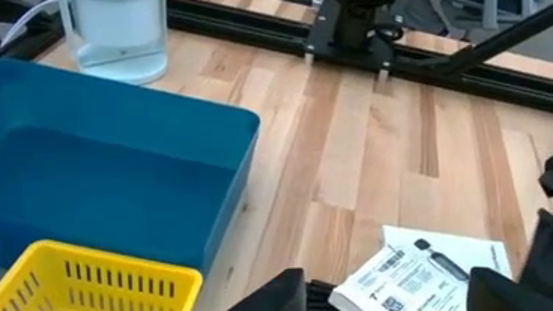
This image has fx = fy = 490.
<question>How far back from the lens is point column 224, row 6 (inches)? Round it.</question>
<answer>Somewhere near 31 in.</answer>
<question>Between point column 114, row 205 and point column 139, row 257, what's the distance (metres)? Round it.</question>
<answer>I get 0.13 m.</answer>
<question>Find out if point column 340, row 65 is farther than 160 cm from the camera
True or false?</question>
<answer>false</answer>
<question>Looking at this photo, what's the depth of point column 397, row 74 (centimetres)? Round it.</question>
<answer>Approximately 71 cm.</answer>
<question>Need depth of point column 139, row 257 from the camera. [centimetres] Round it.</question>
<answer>Close to 33 cm.</answer>
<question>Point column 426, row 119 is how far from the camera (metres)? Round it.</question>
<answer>Looks like 0.63 m.</answer>
